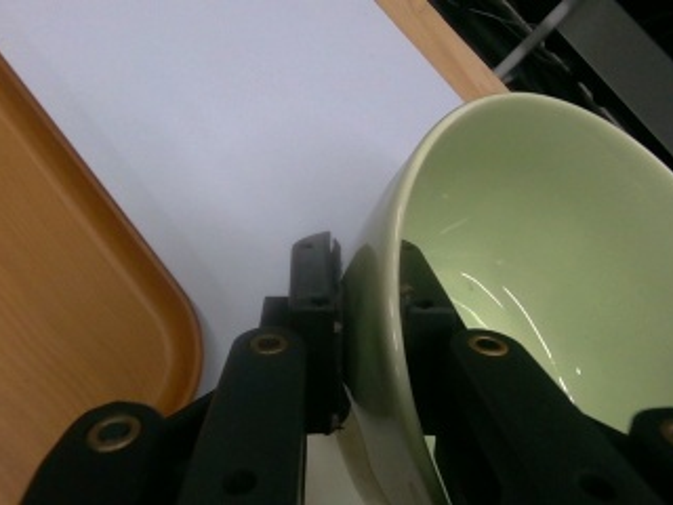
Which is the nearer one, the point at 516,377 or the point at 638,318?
the point at 516,377

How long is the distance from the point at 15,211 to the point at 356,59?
203 millimetres

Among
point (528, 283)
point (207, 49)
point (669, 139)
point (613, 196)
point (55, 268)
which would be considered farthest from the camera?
point (669, 139)

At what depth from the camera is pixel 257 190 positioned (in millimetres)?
200

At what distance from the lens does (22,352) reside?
0.425 feet

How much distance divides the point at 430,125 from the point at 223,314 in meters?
0.179

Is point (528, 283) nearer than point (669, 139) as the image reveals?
Yes

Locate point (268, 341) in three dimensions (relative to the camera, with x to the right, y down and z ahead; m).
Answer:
(-0.011, 0.015, 0.075)

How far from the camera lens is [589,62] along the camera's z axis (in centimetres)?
167.9

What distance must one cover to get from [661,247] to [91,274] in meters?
0.200

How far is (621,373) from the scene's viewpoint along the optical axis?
0.585ft

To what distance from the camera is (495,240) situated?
7.50 inches

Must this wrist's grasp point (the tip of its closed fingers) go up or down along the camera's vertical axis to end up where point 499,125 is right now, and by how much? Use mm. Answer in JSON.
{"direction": "up", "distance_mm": 46}

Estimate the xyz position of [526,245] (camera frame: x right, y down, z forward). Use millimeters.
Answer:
(76, -3, 189)

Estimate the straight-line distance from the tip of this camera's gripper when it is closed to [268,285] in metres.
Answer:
0.076

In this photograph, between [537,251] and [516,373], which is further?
[537,251]

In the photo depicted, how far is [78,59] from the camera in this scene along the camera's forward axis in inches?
7.27

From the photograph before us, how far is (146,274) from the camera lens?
0.501 feet

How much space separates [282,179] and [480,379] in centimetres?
15.9

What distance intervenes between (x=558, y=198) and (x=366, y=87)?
136 millimetres

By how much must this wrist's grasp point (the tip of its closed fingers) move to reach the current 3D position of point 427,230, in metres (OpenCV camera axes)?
(0.034, -0.015, 0.069)

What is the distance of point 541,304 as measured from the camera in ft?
0.634

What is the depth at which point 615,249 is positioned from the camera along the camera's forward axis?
179mm

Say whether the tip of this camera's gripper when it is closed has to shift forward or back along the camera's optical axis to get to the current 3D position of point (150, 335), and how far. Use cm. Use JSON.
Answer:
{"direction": "forward", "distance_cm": 3.6}

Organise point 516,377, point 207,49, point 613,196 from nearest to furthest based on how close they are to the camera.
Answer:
point 516,377 → point 613,196 → point 207,49

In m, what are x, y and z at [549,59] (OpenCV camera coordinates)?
(0.872, -0.791, 1.927)

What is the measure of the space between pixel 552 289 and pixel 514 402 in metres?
0.146
